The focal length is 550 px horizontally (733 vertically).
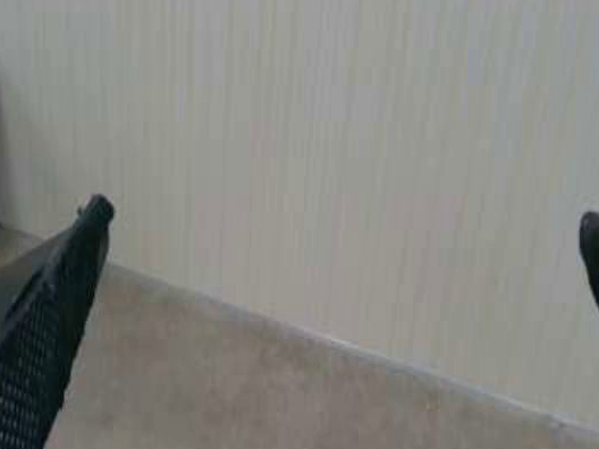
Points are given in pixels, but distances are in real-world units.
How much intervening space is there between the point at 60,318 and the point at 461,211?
766 millimetres

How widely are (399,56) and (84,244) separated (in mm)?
720

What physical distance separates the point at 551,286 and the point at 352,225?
0.986 ft

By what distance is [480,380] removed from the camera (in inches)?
34.29

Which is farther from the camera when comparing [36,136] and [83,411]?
[36,136]

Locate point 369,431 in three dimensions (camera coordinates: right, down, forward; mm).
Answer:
(101, 225, 797)

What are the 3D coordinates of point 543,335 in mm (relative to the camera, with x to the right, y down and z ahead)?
(365, 124, 821)

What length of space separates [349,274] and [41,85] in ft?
1.96

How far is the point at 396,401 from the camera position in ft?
2.79

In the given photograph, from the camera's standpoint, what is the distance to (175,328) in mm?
930

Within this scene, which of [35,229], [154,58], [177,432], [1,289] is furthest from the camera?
[35,229]

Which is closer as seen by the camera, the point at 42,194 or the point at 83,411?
the point at 83,411

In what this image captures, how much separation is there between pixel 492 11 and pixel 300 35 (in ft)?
0.88

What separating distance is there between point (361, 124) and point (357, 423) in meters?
0.33

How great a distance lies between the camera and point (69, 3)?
0.93 metres

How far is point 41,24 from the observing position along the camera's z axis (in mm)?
952

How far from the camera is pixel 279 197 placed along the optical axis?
35.41 inches

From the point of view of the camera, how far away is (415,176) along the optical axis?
2.697 ft

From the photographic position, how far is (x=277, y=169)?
0.89 m

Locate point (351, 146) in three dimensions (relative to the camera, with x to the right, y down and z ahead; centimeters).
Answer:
(7.8, -8.7, 84.1)

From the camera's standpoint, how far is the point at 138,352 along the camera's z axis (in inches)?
34.48

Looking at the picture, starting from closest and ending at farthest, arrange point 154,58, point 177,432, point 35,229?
point 177,432, point 154,58, point 35,229

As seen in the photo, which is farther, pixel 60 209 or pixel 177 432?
pixel 60 209
